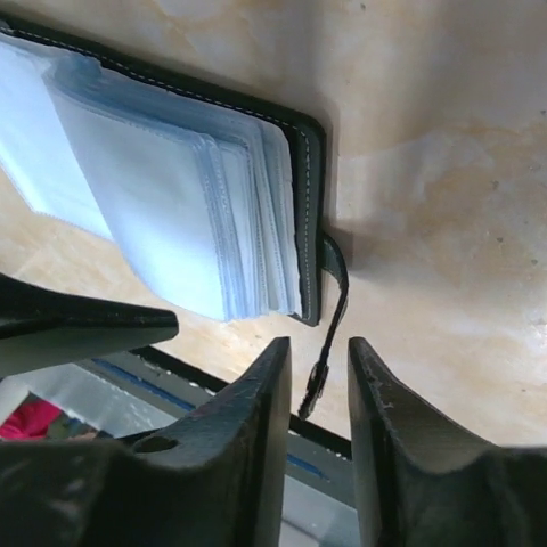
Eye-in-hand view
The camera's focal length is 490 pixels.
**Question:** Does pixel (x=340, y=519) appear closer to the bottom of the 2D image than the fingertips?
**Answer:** yes

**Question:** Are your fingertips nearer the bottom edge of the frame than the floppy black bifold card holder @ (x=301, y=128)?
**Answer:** yes

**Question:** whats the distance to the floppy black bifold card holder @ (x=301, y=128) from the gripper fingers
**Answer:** 2.5 inches

